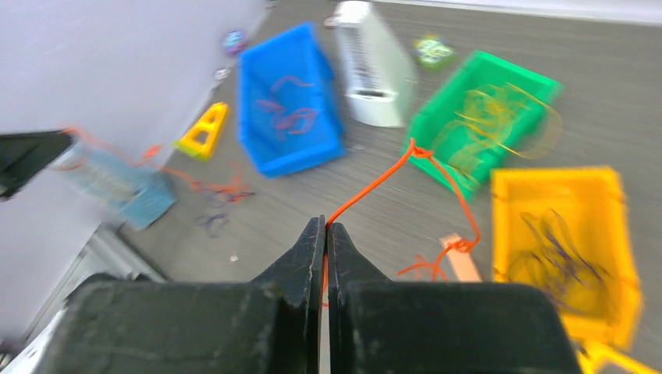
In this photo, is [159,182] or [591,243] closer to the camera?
[591,243]

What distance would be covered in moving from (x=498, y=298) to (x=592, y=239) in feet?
1.530

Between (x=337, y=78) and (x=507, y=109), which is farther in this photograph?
(x=337, y=78)

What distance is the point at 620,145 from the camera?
43.6 centimetres

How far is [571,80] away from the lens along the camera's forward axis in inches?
19.40

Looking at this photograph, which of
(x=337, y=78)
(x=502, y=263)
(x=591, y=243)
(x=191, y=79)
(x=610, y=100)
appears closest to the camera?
(x=502, y=263)

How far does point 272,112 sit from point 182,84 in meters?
0.303

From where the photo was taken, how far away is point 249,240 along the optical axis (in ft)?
1.985

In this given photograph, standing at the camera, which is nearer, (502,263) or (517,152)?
(502,263)

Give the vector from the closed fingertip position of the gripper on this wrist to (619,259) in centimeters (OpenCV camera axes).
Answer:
(28.6, 5.4, 18.0)

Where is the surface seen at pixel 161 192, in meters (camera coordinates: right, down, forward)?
(-0.355, 0.010, 0.695)

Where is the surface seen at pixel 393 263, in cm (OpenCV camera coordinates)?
(8.8, 11.0, 49.0)

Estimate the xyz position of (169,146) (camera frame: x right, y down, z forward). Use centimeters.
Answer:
(-38.7, -10.0, 79.7)

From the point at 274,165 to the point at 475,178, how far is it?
0.319 metres

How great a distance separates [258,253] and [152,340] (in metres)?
0.576

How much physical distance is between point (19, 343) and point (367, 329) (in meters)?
1.025

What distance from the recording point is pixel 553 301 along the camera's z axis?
15.31 inches

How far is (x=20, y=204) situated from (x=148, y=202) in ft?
0.776

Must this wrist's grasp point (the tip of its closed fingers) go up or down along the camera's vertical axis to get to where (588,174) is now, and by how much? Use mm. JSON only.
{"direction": "up", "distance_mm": 32}

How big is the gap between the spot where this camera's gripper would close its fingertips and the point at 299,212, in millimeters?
441

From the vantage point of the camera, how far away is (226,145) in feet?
2.376

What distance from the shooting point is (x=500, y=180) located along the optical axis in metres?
0.401

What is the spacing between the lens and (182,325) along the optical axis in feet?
0.104

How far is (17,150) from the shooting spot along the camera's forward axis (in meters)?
0.372

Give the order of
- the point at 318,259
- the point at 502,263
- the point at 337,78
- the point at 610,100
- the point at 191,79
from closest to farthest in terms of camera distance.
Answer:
the point at 318,259
the point at 502,263
the point at 610,100
the point at 337,78
the point at 191,79

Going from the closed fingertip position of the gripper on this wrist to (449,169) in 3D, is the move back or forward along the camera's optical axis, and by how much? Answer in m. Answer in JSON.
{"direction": "forward", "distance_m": 0.313}

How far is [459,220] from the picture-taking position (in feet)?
1.571
